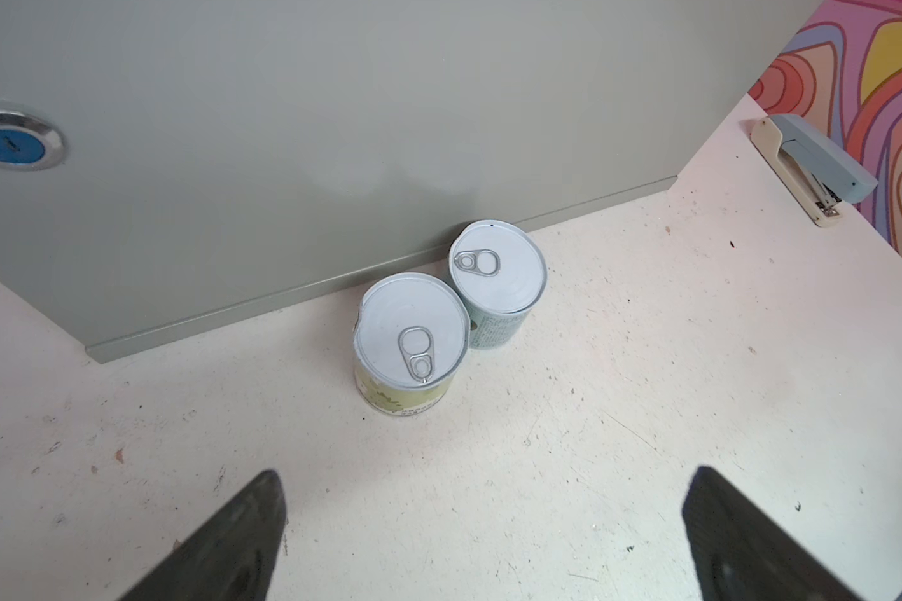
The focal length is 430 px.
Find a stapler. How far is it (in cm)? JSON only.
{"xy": [813, 166], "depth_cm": 52.7}
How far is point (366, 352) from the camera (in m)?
0.259
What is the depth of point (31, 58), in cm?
13.8
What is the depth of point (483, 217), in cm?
35.6
